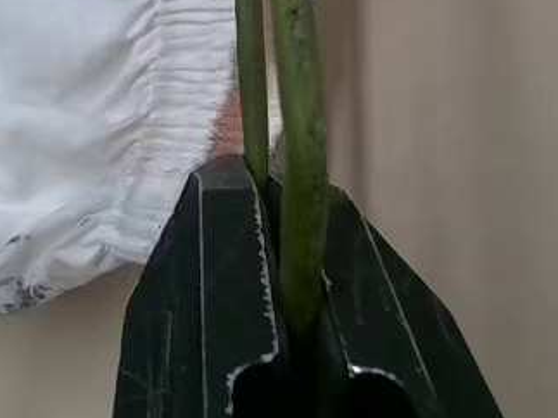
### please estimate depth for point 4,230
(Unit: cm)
15.2 cm

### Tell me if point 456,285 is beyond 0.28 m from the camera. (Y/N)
N

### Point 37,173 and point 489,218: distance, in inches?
4.2 in

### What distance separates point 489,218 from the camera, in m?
0.167 m

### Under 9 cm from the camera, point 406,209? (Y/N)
N

